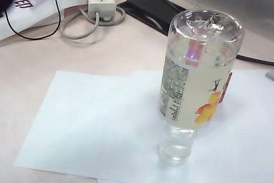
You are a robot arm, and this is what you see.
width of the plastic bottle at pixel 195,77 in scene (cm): 6
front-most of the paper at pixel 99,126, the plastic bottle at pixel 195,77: plastic bottle
